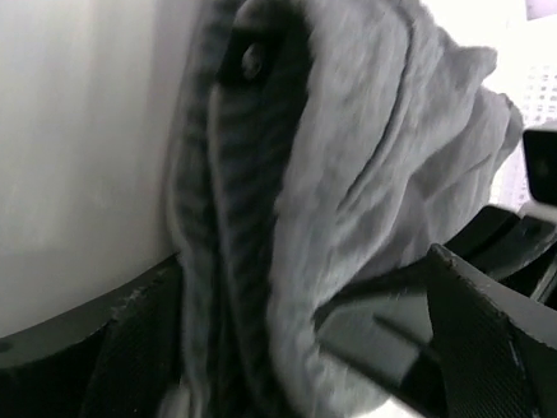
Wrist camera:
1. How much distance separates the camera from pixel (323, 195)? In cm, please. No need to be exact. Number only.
12
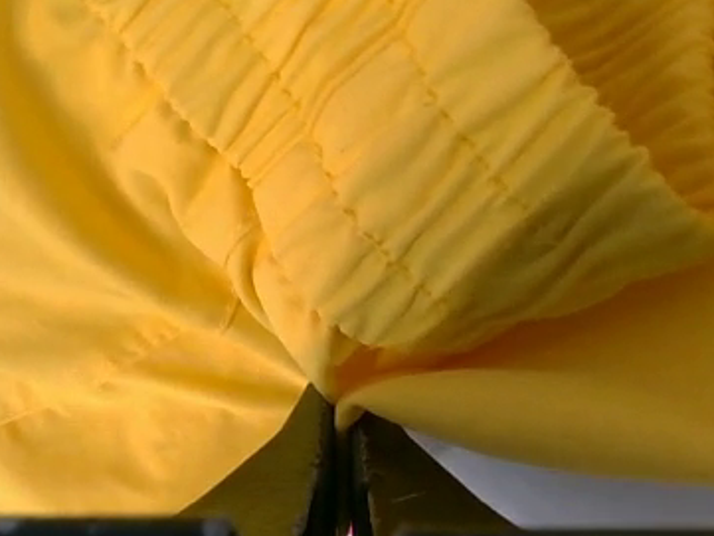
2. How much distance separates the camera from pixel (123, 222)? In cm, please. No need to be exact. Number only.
18
